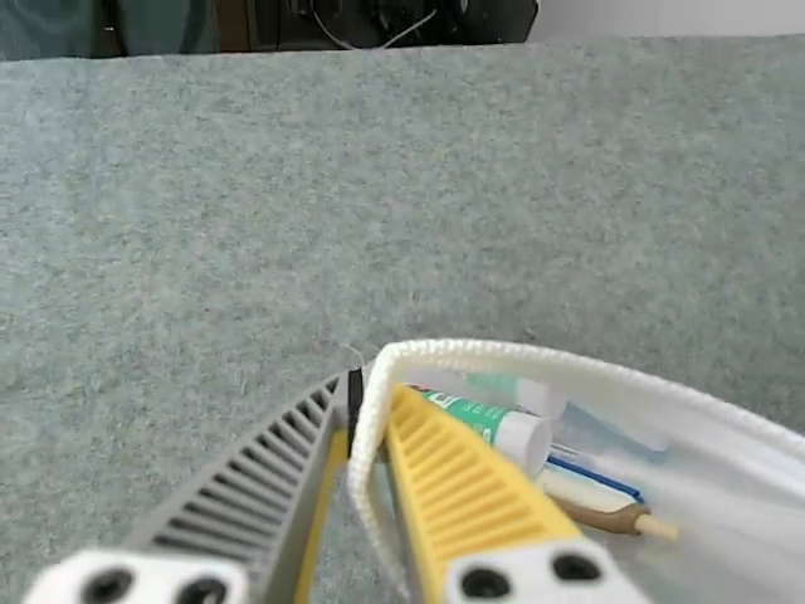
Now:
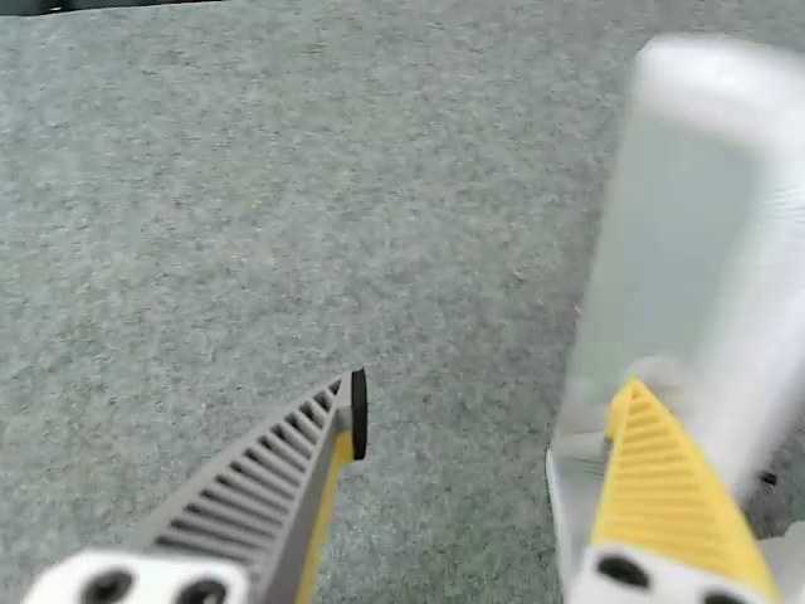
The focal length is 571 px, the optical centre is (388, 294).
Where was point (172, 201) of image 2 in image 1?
[217, 242]
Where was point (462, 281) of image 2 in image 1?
[478, 334]
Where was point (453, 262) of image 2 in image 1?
[471, 316]
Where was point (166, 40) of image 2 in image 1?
[221, 89]
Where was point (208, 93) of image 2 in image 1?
[255, 141]
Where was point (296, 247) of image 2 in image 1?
[326, 291]
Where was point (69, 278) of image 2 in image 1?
[121, 308]
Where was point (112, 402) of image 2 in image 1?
[153, 424]
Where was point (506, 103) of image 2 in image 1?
[530, 165]
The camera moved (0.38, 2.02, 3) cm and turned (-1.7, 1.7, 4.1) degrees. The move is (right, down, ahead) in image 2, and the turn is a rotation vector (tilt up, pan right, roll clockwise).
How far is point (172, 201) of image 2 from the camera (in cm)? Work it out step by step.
In image 1: (217, 242)
Lens distortion: small
With the camera's turn undone = (217, 242) rotated by (1.7, -1.7, -4.1) degrees = (194, 237)
Shift in y = 237 - 201 = 36 px
Pixels from centre = 237 - 294 = -57 px
Depth = (focal length * move down - pixels from centre * move ahead) / shift = (571 * 2.02 - (-57) * 3) / 36 = (1153.42 - (-171)) / 36 = 1324.42 / 36 = 36.8 cm
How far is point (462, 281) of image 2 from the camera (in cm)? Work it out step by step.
In image 1: (478, 334)
Lens distortion: small
With the camera's turn undone = (478, 334) rotated by (1.7, -1.7, -4.1) degrees = (463, 311)
Shift in y = 311 - 281 = 30 px
Pixels from centre = 311 - 294 = 17 px
Depth = (focal length * move down - pixels from centre * move ahead) / shift = (571 * 2.02 - 17 * 3) / 30 = (1153.42 - 51) / 30 = 1102.42 / 30 = 36.7 cm
